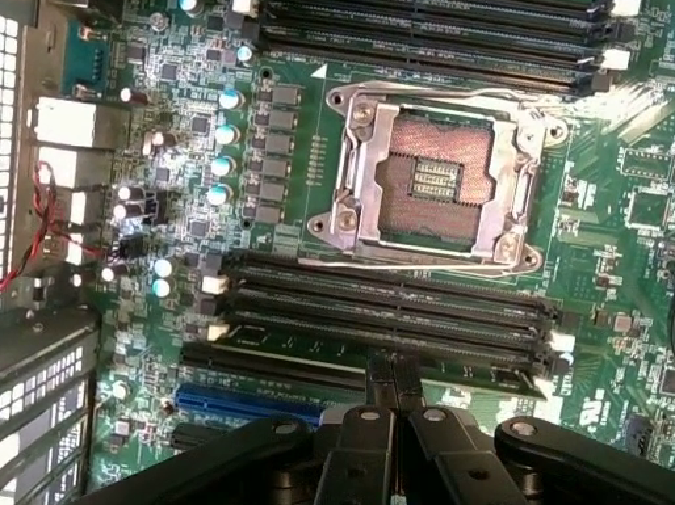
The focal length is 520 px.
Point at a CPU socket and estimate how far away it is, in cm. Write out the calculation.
Location: (437, 167)
Edge pixels: (431, 268), (443, 91)
Size in pixels = sqrt((443 - 431)^2 + (268 - 91)^2) = 177 px
Actual size: about 7.6 cm
Distance = focal length * actual size / size in pixels = 520 * 7.6 / 177 = 22.3 cm
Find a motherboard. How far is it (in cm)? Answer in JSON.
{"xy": [469, 167], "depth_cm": 22.0}
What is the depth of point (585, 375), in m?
0.229
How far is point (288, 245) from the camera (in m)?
0.232
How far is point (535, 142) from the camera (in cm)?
21.4
